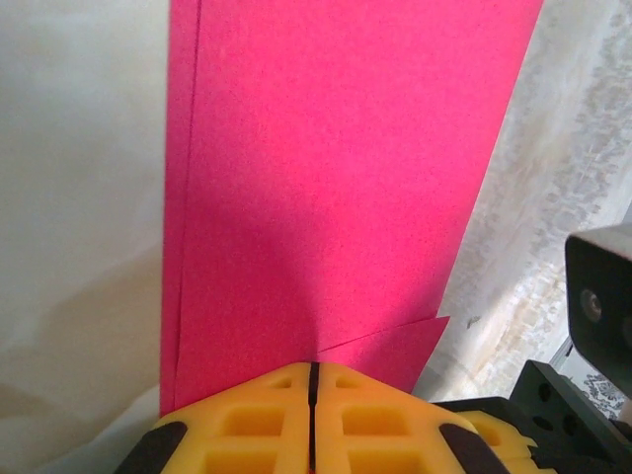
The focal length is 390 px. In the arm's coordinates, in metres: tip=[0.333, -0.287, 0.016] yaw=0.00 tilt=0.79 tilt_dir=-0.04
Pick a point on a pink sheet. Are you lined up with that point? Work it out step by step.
Pink sheet: pixel (334, 123)
Spot straight below the gripper: (306, 377)
Offset right in the picture: about 0.006 m
Offset up in the picture: about 0.060 m
Picture right, in the arm's axes = (cos(yaw), sin(yaw)) = (cos(0.00), sin(0.00)) = (1.000, 0.000)
Picture up, in the arm's axes = (-sin(yaw), cos(yaw)) = (0.000, 1.000)
Move = offset right * picture right + offset up * picture up = 0.006 * (1.000, 0.000) + 0.060 * (0.000, 1.000) = (0.006, 0.060) m
Goal = tip + move = (0.333, -0.287) + (0.006, 0.060) = (0.339, -0.227) m
Distance to move = sqrt(0.006^2 + 0.060^2) = 0.060 m
Lined up (within 0.02 m)? 0.060 >= 0.02, so no
